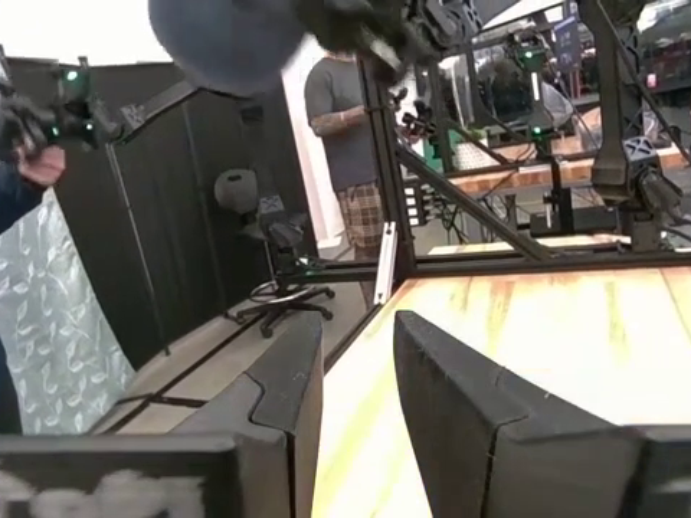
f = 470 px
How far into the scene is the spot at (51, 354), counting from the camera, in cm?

Somewhere near 203cm.

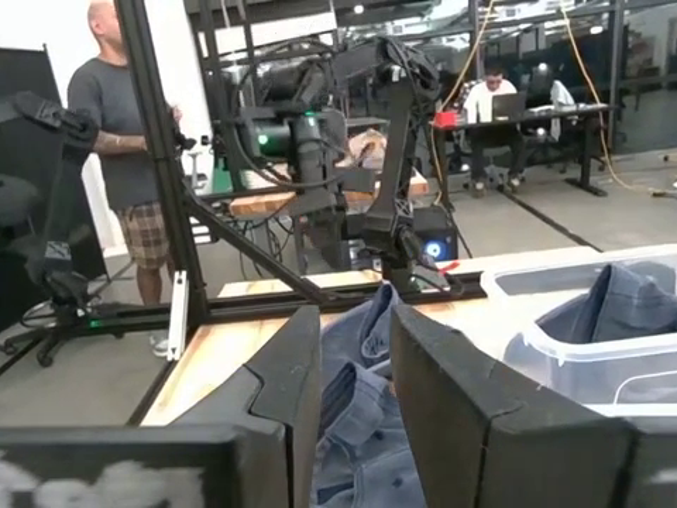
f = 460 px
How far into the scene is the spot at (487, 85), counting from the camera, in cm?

Somewhere near 459cm.

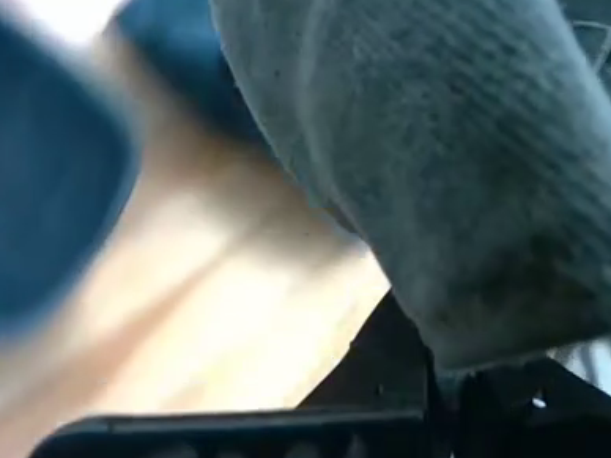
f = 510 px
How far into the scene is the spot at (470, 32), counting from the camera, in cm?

Somewhere near 6cm.

